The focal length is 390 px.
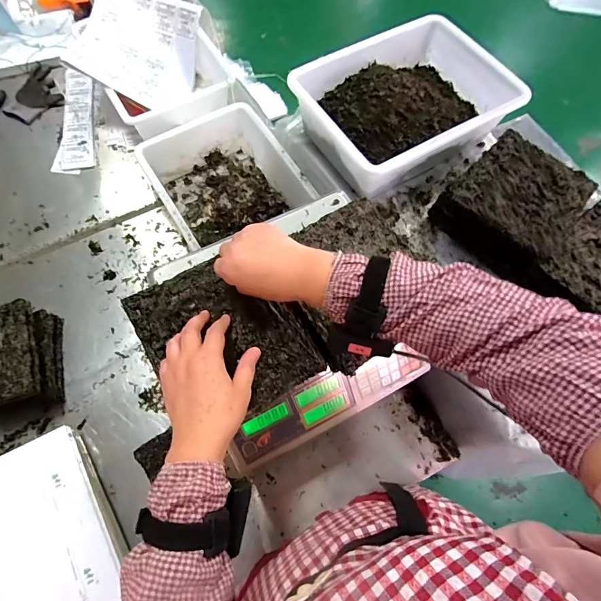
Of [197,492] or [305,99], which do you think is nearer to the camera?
[197,492]

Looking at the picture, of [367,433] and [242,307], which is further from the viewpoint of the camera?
[367,433]

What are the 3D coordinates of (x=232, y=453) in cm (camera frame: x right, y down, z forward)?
(-9.5, 21.2, 51.6)

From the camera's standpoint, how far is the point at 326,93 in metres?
0.79

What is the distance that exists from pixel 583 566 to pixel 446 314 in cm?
18.9

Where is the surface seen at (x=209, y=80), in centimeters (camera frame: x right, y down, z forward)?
(-24.2, -57.2, 103.6)

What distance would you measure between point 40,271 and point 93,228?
0.14 metres

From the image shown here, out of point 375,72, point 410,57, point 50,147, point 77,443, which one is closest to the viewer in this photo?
point 77,443

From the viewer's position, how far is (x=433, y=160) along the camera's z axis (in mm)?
770

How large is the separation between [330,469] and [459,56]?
0.83m

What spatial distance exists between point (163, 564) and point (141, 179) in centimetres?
84.0

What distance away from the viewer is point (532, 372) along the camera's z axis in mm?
290

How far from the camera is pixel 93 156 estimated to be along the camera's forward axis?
3.053 feet

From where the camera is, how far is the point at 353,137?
2.381 feet

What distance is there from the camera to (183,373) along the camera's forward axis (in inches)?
15.21

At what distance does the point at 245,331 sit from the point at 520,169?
0.55 metres

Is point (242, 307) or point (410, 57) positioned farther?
point (410, 57)

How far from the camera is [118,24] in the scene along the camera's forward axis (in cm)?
96.3

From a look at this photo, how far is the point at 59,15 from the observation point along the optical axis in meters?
1.05

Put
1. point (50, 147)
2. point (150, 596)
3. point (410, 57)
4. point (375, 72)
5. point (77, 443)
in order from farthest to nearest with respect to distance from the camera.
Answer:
point (50, 147)
point (410, 57)
point (375, 72)
point (77, 443)
point (150, 596)

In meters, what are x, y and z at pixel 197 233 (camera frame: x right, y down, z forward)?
(-0.229, -0.146, 0.853)

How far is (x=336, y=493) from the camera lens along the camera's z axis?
68.5 centimetres

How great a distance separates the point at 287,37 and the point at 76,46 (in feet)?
5.33
